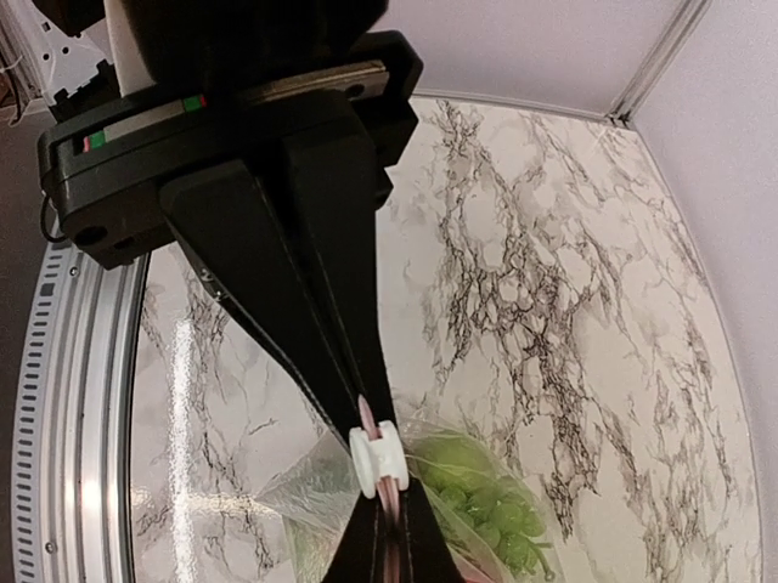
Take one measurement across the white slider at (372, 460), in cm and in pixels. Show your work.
Actual size ≈ 1.1 cm
Edges: (355, 465), (404, 453)
Size in the image = √((404 − 355)² + (465 − 453)²) = 50 px
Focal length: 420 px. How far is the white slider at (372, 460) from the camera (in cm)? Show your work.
Distance = focal length × actual size / size in the image = 420 × 1.1 / 50 = 9.2 cm
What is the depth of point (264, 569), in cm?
27.9
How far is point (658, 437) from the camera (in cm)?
36.7
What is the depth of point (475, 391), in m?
0.368
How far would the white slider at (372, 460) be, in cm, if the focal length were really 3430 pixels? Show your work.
Distance = focal length × actual size / size in the image = 3430 × 1.1 / 50 = 75.5 cm
